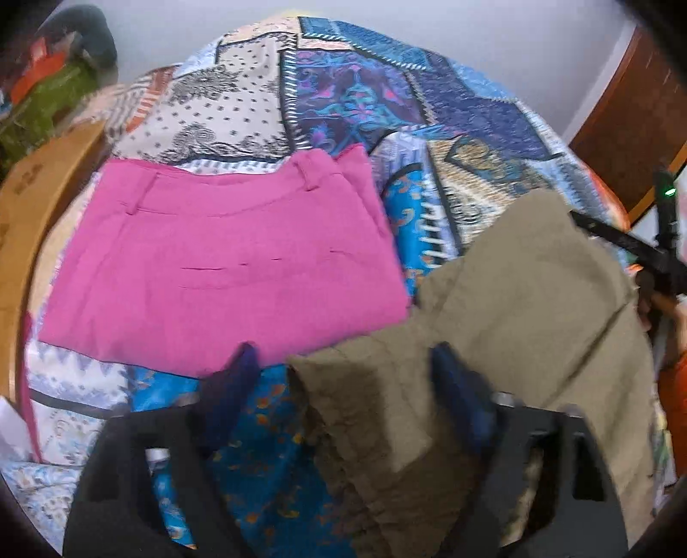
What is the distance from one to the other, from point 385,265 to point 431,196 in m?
0.069

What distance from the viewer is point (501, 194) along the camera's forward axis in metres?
0.153

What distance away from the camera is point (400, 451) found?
8.2 cm

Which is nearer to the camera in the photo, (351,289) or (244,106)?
(351,289)

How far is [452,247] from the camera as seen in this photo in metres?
0.149

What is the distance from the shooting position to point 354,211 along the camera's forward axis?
0.155m

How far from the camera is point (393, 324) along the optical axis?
0.379 ft

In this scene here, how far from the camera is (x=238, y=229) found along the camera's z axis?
16.7cm

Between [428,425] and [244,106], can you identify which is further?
[244,106]

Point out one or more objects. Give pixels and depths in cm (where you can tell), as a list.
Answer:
- patchwork bedspread (343, 86): 27.7 cm
- wooden board (30, 206)

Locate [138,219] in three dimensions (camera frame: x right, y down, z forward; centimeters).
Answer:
(-15.3, -4.3, 14.9)

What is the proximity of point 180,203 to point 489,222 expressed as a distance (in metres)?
0.220

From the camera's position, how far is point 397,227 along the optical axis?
0.148 metres

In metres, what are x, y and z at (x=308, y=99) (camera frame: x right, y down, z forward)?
(-0.045, -0.222, 0.276)

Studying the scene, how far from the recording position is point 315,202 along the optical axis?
6.56 inches

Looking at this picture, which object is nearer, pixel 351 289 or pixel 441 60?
pixel 351 289

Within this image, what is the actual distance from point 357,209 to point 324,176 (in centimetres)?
4.3

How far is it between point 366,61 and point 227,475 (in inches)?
18.35
